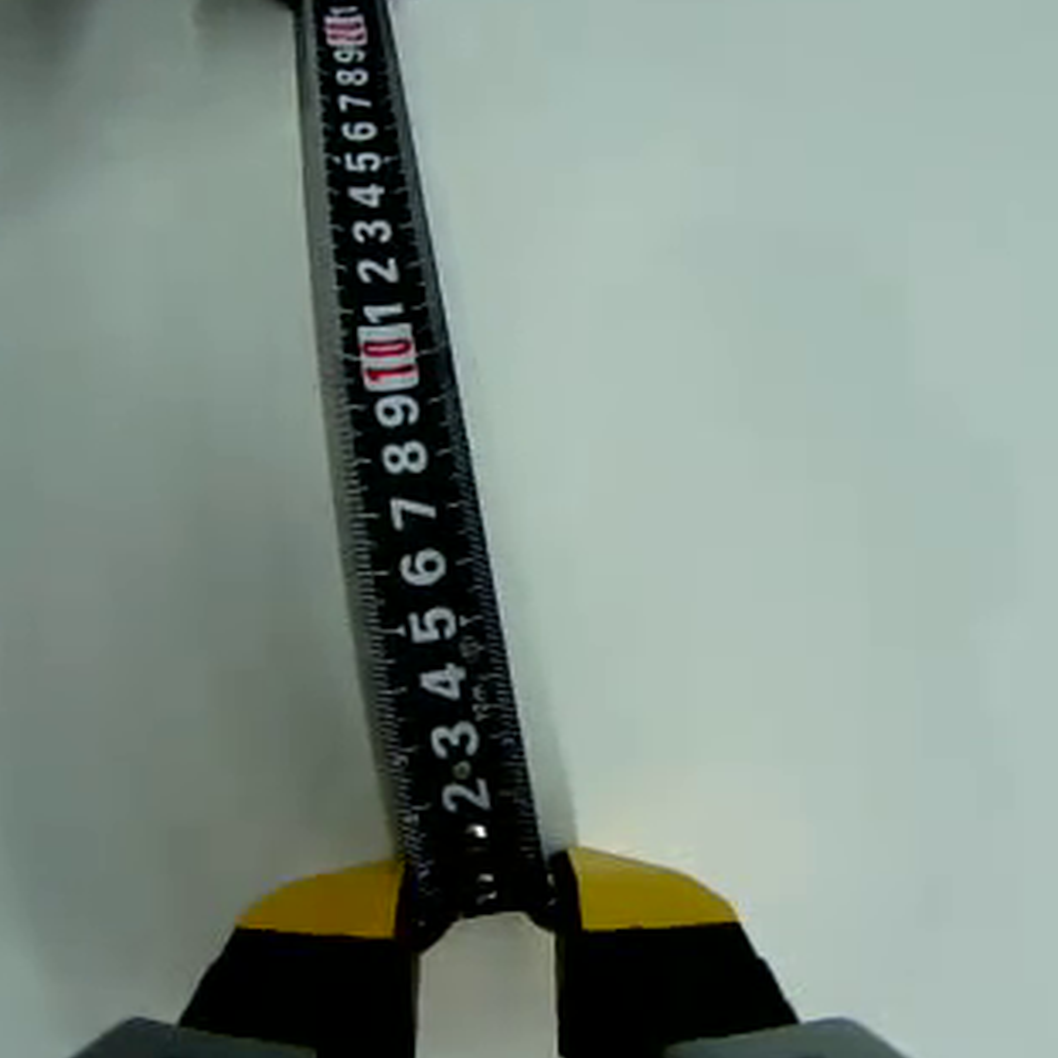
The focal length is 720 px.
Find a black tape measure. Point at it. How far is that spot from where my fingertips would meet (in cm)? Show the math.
Where the fingertips would meet: at (510, 849), depth: about 12.5 cm
Black tape measure: at (406, 501), depth: about 12.4 cm
Forward = object depth - fingertip depth = 12.4 - 12.5 = -0.1 cm
Right of the fingertips: about -1.8 cm
Down from the fingertips: about -6.5 cm
Total distance = sqrt(forward^2 + right^2 + down^2) = sqrt((-0.1)^2 + (-1.8)^2 + (-6.5)^2) = 6.7 cm
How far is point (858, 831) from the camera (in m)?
0.13
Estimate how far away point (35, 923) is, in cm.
12.2
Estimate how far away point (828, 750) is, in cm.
13.0
